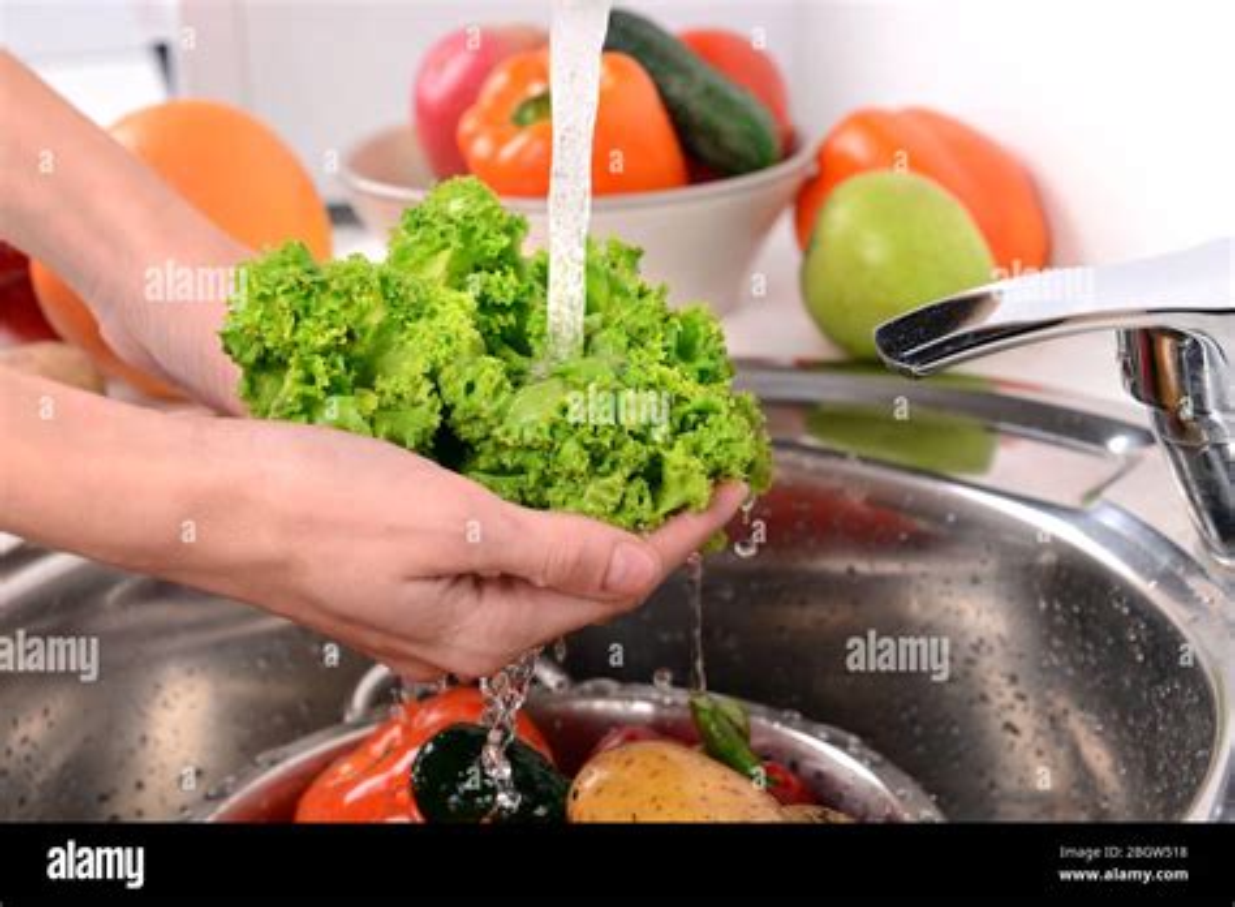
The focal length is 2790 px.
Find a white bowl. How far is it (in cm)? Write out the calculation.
Pixel: (660, 225)
Edges: (342, 178), (764, 235)
Size in the image = √((764 − 342)² + (235 − 178)²) = 426 px
Real size ≈ 20.4 cm
Distance from the camera = focal length × real size ÷ size in the image = 2790 × 20.4 ÷ 426 = 133.6 cm
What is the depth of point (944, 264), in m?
1.265
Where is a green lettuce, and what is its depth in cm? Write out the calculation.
Pixel: (493, 366)
Edges: (238, 293), (764, 439)
Size in the image = √((764 − 238)² + (439 − 293)²) = 546 px
Real size ≈ 18.9 cm
Distance from the camera = focal length × real size ÷ size in the image = 2790 × 18.9 ÷ 546 = 96.6 cm
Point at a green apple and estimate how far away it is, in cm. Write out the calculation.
Pixel: (887, 254)
Edges: (806, 306), (962, 207)
Size in the image = √((962 − 806)² + (306 − 207)²) = 185 px
Real size ≈ 8.4 cm
Distance from the camera = focal length × real size ÷ size in the image = 2790 × 8.4 ÷ 185 = 126.7 cm
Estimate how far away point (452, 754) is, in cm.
103.7
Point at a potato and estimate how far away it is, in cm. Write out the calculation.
Pixel: (665, 788)
Edges: (574, 783), (775, 798)
Size in the image = √((775 − 574)² + (798 − 783)²) = 202 px
Real size ≈ 7.3 cm
Distance from the camera = focal length × real size ÷ size in the image = 2790 × 7.3 ÷ 202 = 100.8 cm
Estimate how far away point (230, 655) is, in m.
1.211
